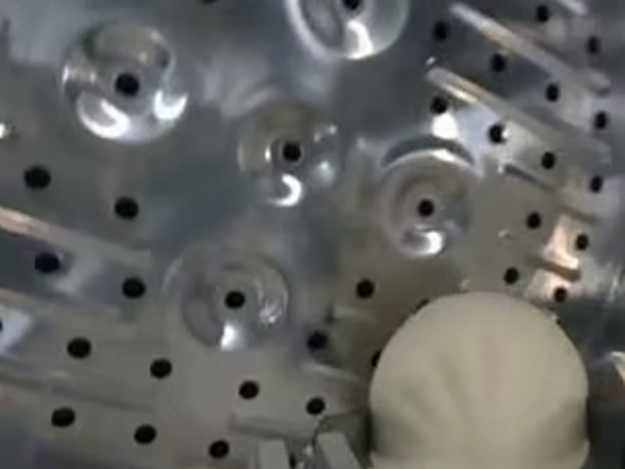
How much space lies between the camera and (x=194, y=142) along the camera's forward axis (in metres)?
0.246

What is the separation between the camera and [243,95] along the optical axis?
24.6 centimetres

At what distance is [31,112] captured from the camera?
0.780 ft

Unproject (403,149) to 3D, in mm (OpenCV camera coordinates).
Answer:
(34, -31, 249)

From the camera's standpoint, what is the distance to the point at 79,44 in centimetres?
21.3

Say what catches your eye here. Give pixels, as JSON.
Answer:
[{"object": "baozi", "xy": [475, 389]}, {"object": "perforated tray", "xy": [138, 184]}]

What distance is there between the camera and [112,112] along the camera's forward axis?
24.5 centimetres

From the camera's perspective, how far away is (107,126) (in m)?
0.244

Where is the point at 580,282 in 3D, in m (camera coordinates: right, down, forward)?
(0.102, 0.018, 0.244)

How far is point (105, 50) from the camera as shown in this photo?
20.8 centimetres

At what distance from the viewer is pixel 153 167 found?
0.801 feet
